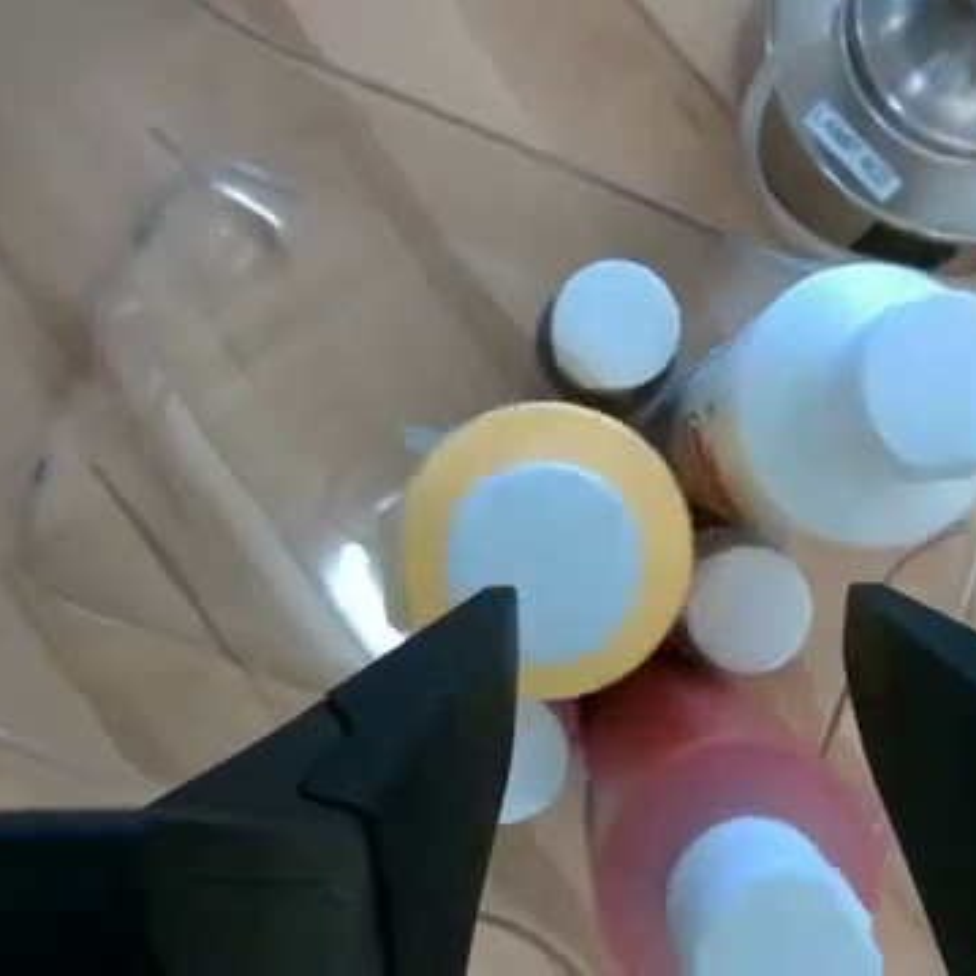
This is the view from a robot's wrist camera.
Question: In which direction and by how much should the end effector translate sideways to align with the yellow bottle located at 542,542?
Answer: About 2 cm to the left.

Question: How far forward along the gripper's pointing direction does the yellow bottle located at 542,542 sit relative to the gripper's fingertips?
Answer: Approximately 4 cm.

